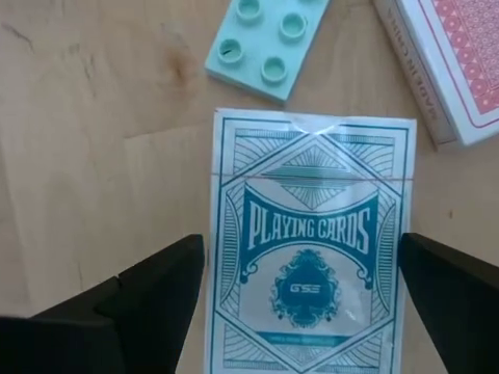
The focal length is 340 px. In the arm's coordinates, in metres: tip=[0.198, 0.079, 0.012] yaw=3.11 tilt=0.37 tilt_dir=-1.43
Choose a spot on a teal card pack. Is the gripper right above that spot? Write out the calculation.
Teal card pack: pixel (309, 248)
Going straight down, the gripper lands at: (301, 245)
Error right in the picture ≈ 0.002 m
Error up in the picture ≈ 0.000 m
Picture right, in the arm's axes = (cos(yaw), sin(yaw)) = (cos(3.11), sin(3.11)) = (-1.000, 0.032)
Picture up, in the arm's axes = (-sin(yaw), cos(yaw)) = (-0.032, -1.000)
Move = error right × picture right + error up × picture up = 0.002 × (-1.000, 0.032) + 0.000 × (-0.032, -1.000) = (-0.002, 0.000) m
New position = tip + move = (0.198, 0.079) + (-0.002, 0.000) = (0.196, 0.079) m
Distance to move = √((-0.002)² + 0.000²) = 0.002 m
Lined up (within 0.02 m)? 0.002 < 0.02, so yes
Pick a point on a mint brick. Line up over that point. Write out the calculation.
Mint brick: pixel (269, 42)
Going straight down, the gripper lands at: (301, 245)
Error right in the picture ≈ -0.011 m
Error up in the picture ≈ 0.068 m
Picture right, in the arm's axes = (cos(yaw), sin(yaw)) = (cos(3.11), sin(3.11)) = (-1.000, 0.032)
Picture up, in the arm's axes = (-sin(yaw), cos(yaw)) = (-0.032, -1.000)
Move = error right × picture right + error up × picture up = -0.011 × (-1.000, 0.032) + 0.068 × (-0.032, -1.000) = (0.009, -0.068) m
New position = tip + move = (0.198, 0.079) + (0.009, -0.068) = (0.207, 0.011) m
Distance to move = √(0.009² + (-0.068)²) = 0.069 m
Lined up before moving (within 0.02 m)? 0.069 ≥ 0.02, so no
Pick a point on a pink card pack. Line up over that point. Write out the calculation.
Pink card pack: pixel (496, 57)
Going straight down, the gripper lands at: (301, 245)
Error right in the picture ≈ 0.063 m
Error up in the picture ≈ 0.061 m
Picture right, in the arm's axes = (cos(yaw), sin(yaw)) = (cos(3.11), sin(3.11)) = (-1.000, 0.032)
Picture up, in the arm's axes = (-sin(yaw), cos(yaw)) = (-0.032, -1.000)
Move = error right × picture right + error up × picture up = 0.063 × (-1.000, 0.032) + 0.061 × (-0.032, -1.000) = (-0.065, -0.059) m
New position = tip + move = (0.198, 0.079) + (-0.065, -0.059) = (0.133, 0.020) m
Distance to move = √((-0.065)² + (-0.059)²) = 0.088 m
Lined up before moving (within 0.02 m)? 0.088 ≥ 0.02, so no
